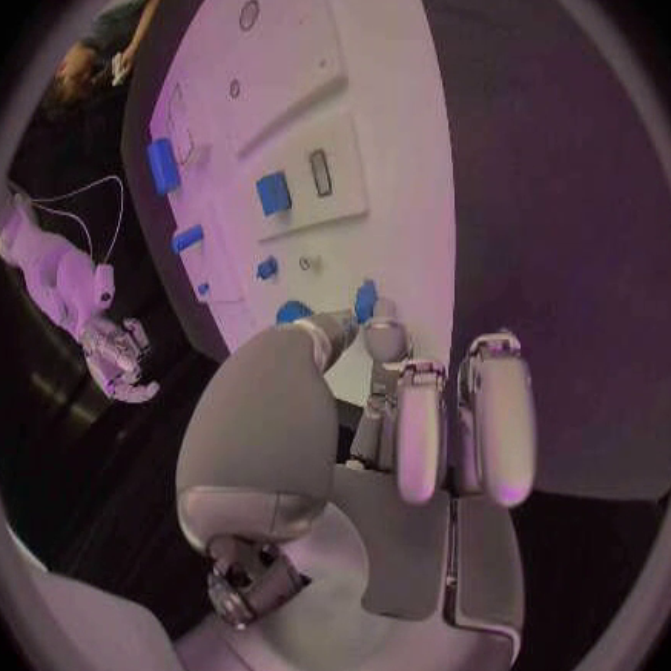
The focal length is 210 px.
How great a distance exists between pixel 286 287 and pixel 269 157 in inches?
3.92

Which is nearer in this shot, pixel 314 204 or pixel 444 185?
pixel 444 185

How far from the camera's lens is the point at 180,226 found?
0.26m

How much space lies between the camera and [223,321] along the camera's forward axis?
1.100 ft

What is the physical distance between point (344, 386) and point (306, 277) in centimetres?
10.5

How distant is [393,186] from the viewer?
109 millimetres

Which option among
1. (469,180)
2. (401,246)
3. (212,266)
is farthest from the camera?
(212,266)

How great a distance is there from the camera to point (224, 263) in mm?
232

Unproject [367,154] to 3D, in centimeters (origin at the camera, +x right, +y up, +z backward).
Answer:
(1.9, 8.7, -10.7)

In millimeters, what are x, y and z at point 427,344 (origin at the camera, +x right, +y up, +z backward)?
(69, -5, -147)

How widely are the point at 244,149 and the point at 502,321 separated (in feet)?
0.72

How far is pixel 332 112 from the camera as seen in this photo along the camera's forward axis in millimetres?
102

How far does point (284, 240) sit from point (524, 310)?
187 millimetres

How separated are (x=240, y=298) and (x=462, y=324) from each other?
246mm

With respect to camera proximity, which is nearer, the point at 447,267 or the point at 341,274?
the point at 447,267

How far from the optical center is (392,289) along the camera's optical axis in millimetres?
143

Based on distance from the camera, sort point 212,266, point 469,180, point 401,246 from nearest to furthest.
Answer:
point 469,180 < point 401,246 < point 212,266

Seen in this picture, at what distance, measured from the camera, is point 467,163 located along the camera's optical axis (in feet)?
0.27

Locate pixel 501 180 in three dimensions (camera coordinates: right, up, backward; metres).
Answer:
(0.087, 0.067, -0.077)

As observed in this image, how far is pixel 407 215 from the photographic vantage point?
0.11 m

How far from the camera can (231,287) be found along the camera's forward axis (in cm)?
24.7

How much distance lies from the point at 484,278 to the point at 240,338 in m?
0.33
